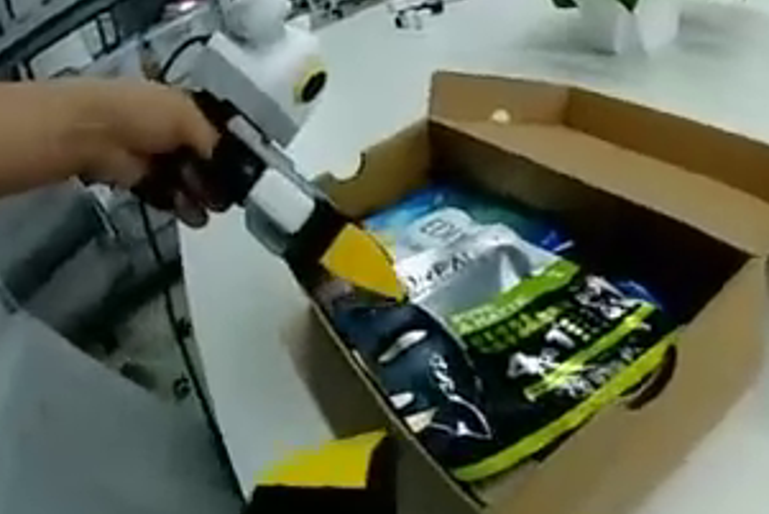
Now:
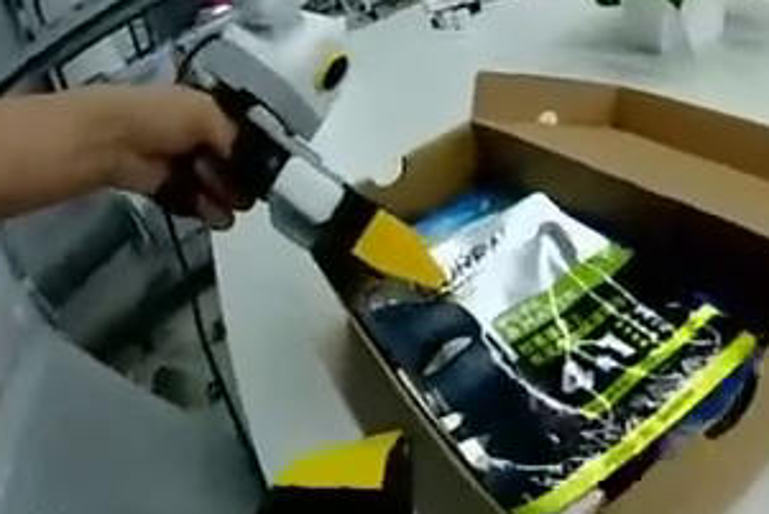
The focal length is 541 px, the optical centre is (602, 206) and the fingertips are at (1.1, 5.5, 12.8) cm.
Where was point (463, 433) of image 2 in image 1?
[412, 409]
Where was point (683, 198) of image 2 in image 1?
[624, 193]
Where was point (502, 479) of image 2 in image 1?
[441, 442]
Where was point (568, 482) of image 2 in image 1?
[506, 452]
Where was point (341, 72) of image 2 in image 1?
[319, 86]
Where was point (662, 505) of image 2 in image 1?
[591, 469]
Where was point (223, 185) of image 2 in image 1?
[201, 185]
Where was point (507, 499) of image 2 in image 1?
[448, 462]
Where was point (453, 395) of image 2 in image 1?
[405, 378]
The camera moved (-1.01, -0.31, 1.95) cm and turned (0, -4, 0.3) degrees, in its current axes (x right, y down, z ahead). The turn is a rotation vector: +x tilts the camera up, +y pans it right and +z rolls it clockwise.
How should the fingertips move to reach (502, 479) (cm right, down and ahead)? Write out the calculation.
Same point in image 1: (441, 442)
Lens distortion: too large to triangulate
Depth ≈ 17.0 cm
Right of the camera ≈ -3.5 cm
Down from the camera ≈ 9.6 cm
From the fingertips = (right, down, depth) - fingertips = (-3.5, 9.6, 17.0) - (1.1, 5.5, 12.8) = (-4.6, 4.1, 4.2) cm
Would the fingertips close on that exact spot? no
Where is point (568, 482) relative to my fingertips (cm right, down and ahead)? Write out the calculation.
Same point in image 1: (506, 452)
Lens distortion: too large to triangulate
Depth ≈ 16.7 cm
Right of the camera ≈ -1.2 cm
Down from the camera ≈ 9.4 cm
From the fingertips = (right, down, depth) - fingertips = (-1.2, 9.4, 16.7) - (1.1, 5.5, 12.8) = (-2.3, 3.9, 3.9) cm
Would the fingertips close on that exact spot? no
